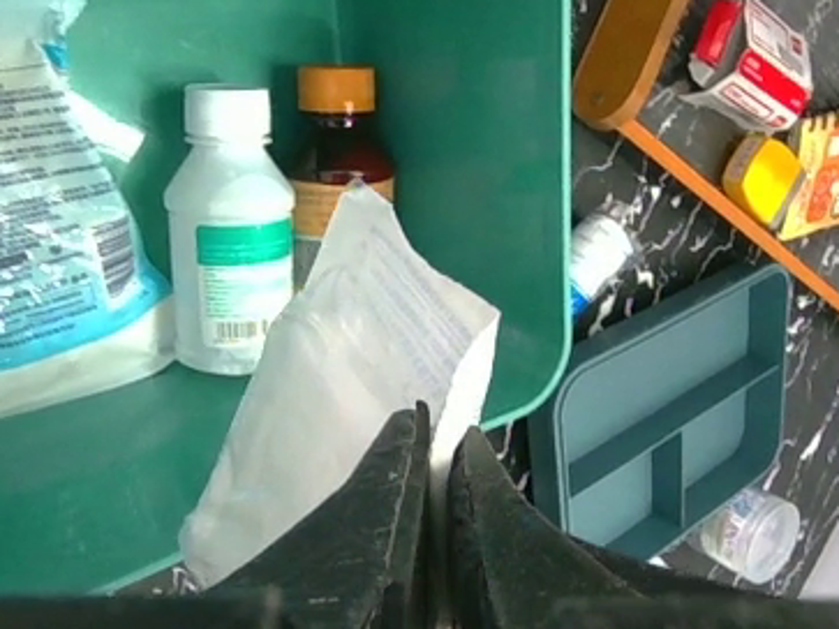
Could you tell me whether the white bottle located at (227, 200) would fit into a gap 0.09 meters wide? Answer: yep
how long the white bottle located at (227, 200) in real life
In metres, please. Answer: 0.098 meters
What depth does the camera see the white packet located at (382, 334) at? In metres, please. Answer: 0.165 meters
